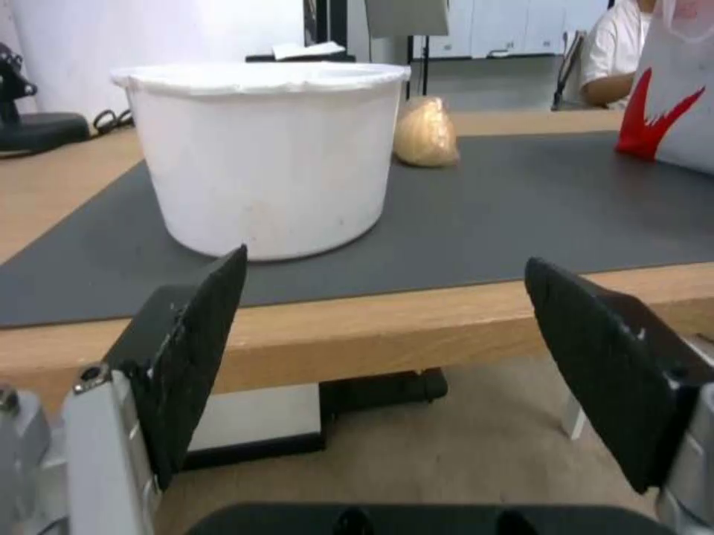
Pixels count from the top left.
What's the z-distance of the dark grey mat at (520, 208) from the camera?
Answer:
Around 35.3 centimetres.
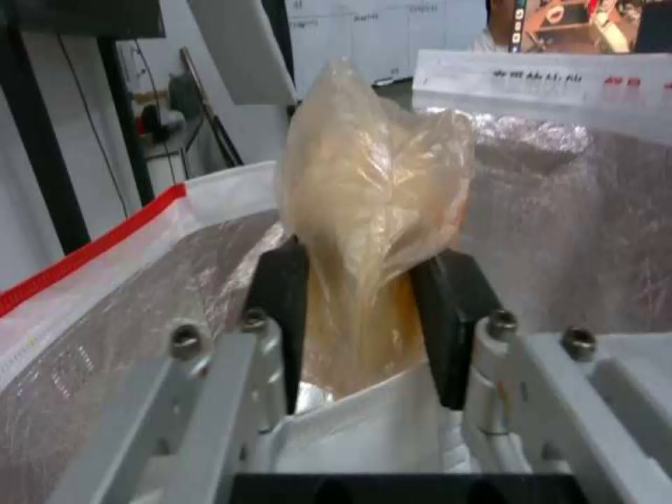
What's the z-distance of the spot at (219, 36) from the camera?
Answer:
Around 155.1 centimetres.
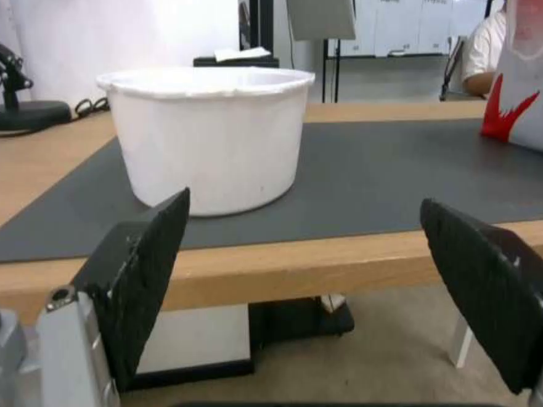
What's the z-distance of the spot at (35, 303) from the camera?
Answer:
Around 23.1 centimetres.
